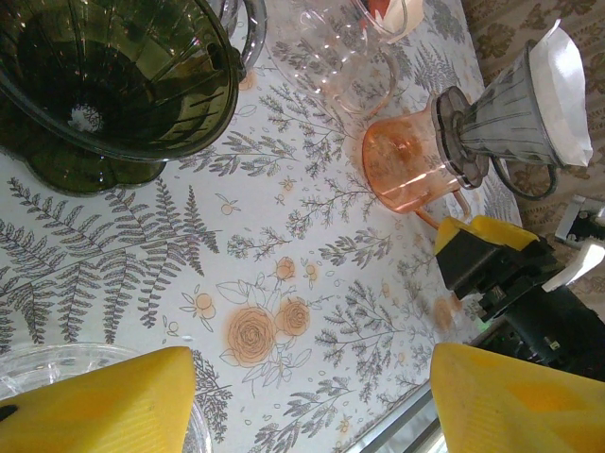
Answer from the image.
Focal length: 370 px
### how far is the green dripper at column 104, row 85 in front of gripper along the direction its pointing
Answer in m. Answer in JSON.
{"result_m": 0.151}

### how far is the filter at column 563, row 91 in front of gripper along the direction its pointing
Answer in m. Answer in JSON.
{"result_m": 0.212}

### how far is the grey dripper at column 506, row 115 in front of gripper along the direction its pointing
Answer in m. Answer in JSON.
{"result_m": 0.216}

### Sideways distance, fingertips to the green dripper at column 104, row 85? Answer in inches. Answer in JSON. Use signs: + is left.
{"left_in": 4.6}

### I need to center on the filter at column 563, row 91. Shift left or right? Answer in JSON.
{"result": "right"}

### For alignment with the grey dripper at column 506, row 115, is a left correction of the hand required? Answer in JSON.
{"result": false}

